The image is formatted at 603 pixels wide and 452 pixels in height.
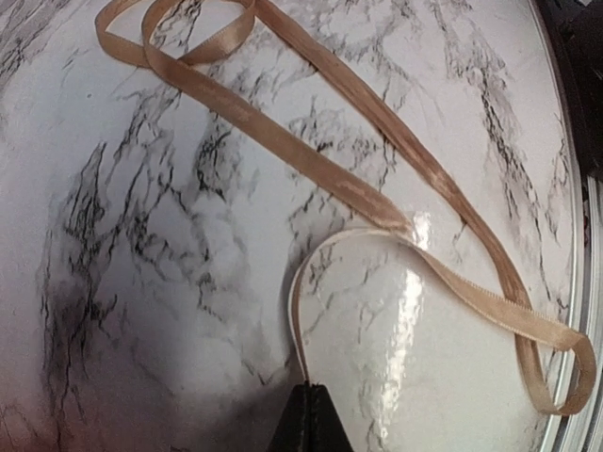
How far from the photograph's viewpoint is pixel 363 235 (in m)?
0.108

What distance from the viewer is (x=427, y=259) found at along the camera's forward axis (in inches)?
4.24

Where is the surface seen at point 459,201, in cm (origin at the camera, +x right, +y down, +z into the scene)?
(5.9, -1.2, 11.3)

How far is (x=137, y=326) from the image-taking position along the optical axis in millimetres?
97

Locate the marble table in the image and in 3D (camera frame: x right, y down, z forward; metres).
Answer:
[141,282], at (-0.058, 0.018, 0.100)

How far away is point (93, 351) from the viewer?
0.306 ft

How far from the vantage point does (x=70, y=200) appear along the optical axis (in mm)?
103

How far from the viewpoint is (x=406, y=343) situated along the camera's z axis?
0.333 ft

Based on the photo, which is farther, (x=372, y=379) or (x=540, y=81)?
(x=540, y=81)

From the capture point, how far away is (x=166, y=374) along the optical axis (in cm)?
9.4

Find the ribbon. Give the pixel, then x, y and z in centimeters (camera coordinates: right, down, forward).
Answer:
[358,193], at (1.8, -1.4, 11.1)

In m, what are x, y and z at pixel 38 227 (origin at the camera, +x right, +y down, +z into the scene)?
(-0.113, -0.002, 0.100)

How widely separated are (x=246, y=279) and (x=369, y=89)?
88mm

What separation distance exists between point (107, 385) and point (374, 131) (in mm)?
139

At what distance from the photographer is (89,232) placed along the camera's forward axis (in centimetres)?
10.2

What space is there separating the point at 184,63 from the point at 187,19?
0.037 meters

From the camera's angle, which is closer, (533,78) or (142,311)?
(142,311)

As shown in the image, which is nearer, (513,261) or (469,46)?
(513,261)

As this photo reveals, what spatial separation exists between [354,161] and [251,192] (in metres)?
0.039
